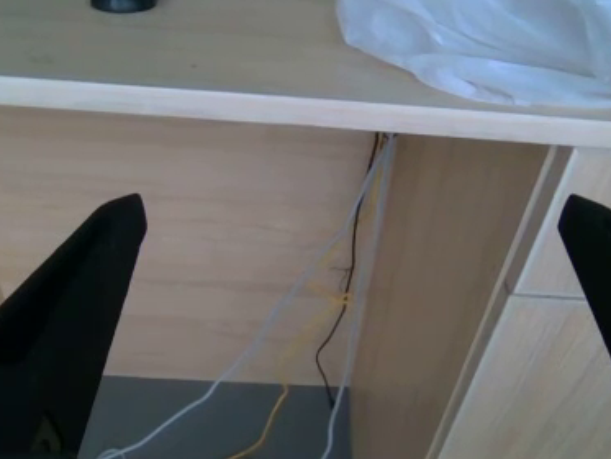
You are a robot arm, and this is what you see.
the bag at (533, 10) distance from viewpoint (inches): 11.9
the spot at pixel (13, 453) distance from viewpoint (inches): 2.8
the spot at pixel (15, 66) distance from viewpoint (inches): 11.6
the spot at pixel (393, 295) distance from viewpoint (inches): 32.1
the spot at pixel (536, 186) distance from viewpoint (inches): 15.2
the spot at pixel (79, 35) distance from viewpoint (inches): 14.0
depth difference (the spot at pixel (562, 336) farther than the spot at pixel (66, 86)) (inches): 7.5
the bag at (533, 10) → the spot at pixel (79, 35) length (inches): 11.2
